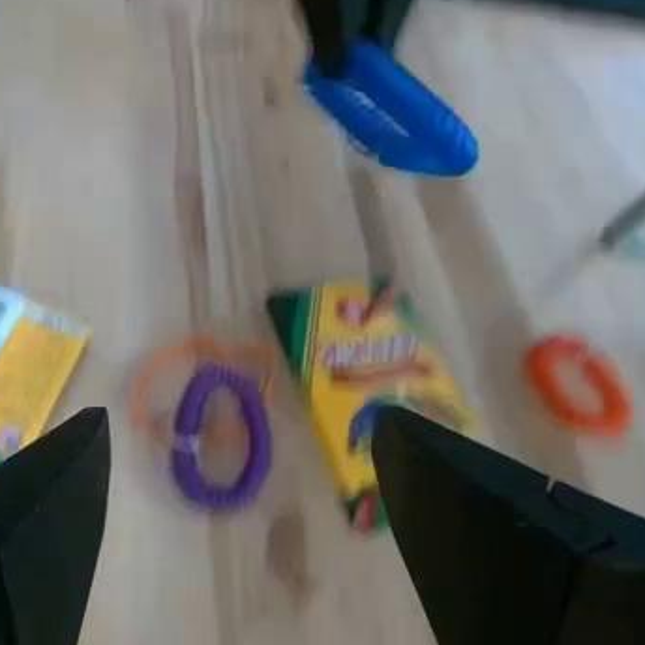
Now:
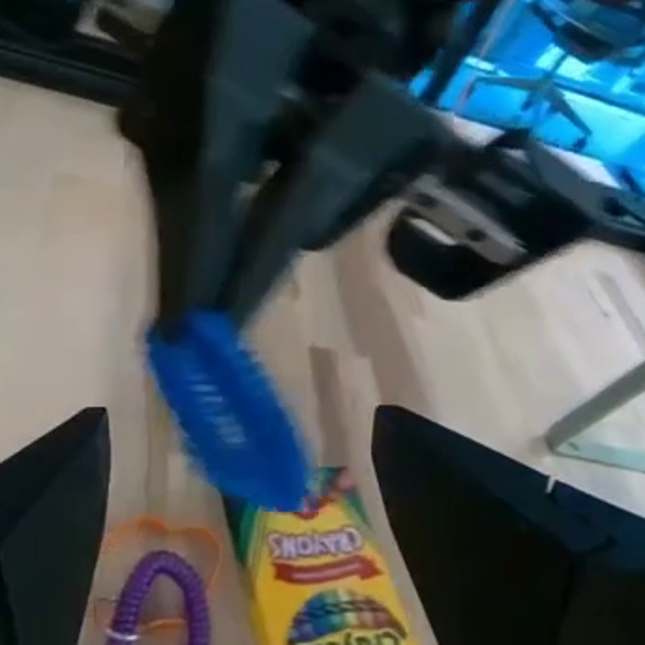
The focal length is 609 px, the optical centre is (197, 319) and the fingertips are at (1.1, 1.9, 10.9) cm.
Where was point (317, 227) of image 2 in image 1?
out of view
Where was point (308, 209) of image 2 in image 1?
out of view
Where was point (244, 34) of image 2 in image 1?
out of view
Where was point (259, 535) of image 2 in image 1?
[312, 345]
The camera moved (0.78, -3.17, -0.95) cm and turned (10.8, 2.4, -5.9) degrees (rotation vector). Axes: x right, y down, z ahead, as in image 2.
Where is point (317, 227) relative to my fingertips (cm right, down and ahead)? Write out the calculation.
Same point in image 1: out of view, so can't triangulate
Depth by eye ≈ 13.8 cm
Right of the camera = (x − centre x) × depth / focal length = (317 − 197) × 13.8 / 609 = 2.7 cm
Down from the camera = (y − centre y) × depth / focal length = (227 − 319) × 13.8 / 609 = -2.1 cm
From the fingertips = (right, down, depth) − fingertips = (2.7, -2.1, 13.8) − (1.1, 1.9, 10.9) = (1.6, -4.0, 2.9) cm
Would closing now pinch that exact spot? no
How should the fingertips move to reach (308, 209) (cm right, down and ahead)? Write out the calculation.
Same point in image 1: out of view, so can't triangulate
Depth by eye ≈ 13.8 cm
Right of the camera = (x − centre x) × depth / focal length = (308 − 197) × 13.8 / 609 = 2.5 cm
Down from the camera = (y − centre y) × depth / focal length = (209 − 319) × 13.8 / 609 = -2.5 cm
From the fingertips = (right, down, depth) − fingertips = (2.5, -2.5, 13.8) − (1.1, 1.9, 10.9) = (1.4, -4.4, 2.9) cm
Would closing now pinch that exact spot? no
